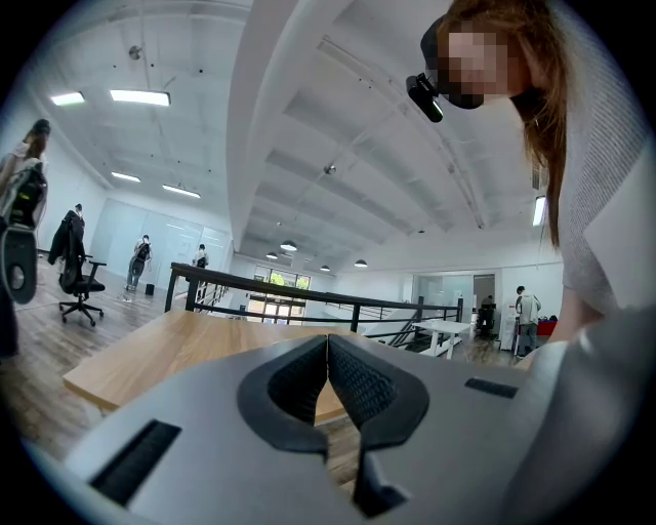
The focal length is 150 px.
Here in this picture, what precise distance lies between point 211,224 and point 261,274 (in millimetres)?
2800

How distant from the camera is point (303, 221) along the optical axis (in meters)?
5.79

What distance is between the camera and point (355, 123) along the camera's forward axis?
2108 mm

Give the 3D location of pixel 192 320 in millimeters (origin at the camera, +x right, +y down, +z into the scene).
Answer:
(-715, 312, 635)

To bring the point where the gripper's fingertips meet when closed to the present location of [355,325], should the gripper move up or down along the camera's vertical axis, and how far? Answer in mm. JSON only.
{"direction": "down", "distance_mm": 597}

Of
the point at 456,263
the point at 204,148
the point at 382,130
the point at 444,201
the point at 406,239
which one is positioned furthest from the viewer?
the point at 406,239

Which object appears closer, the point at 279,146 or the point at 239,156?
the point at 239,156

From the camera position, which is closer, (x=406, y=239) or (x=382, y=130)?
(x=382, y=130)

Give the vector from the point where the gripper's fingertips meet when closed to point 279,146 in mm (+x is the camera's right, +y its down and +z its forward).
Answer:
(-1050, -2537, 2697)

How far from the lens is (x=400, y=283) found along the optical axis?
572.5cm

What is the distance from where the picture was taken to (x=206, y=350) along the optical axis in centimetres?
42.1

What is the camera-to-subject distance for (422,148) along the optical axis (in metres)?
2.23

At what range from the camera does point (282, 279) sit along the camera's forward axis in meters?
6.34

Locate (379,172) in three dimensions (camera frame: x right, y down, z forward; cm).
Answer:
(108.8, -186.0, 290.4)

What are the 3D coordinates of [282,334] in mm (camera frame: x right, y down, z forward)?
(-256, 415, 809)

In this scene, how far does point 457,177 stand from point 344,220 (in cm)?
377.4

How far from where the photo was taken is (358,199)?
13.989ft

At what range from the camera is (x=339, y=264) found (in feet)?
23.66

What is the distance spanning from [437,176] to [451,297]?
14.488ft

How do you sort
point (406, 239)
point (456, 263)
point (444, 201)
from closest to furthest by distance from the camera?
point (444, 201)
point (456, 263)
point (406, 239)

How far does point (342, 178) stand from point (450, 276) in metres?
5.22

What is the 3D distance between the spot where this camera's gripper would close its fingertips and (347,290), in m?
7.02

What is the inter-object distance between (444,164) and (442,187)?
3.654 feet

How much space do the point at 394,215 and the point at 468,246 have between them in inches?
111.29

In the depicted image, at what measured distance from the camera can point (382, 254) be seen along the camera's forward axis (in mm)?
6367

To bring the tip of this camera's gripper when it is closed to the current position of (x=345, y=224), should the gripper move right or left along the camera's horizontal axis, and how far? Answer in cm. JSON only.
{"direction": "right", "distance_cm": 66.2}

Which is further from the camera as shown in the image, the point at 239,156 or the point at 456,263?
the point at 456,263
